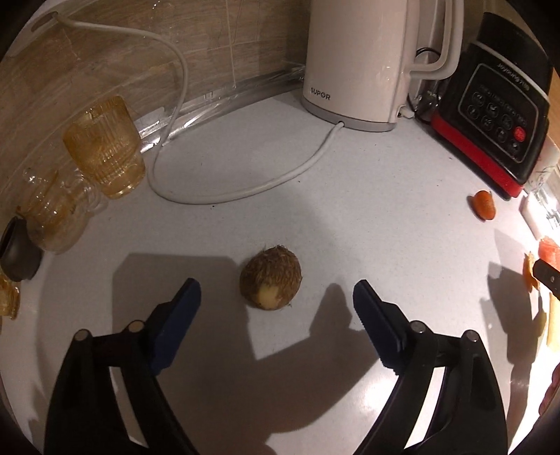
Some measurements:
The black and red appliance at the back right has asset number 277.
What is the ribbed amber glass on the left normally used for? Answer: Holding drinks
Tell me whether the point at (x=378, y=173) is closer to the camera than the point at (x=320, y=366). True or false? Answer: False
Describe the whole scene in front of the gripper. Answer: A pale tabletop has a small round brown item near the middle, with amber and clear glassware to the left. At the back are a white appliance with a handle and a black and red appliance with buttons, and a pale cable or tube curves across the surface. Small orange items lie towards the right, where part of another dark gripper can be seen.
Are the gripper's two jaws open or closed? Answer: The two jaws are open, with a gap between them.
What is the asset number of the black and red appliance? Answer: Asset number 277
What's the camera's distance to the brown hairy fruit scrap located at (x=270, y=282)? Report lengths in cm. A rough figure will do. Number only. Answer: 11
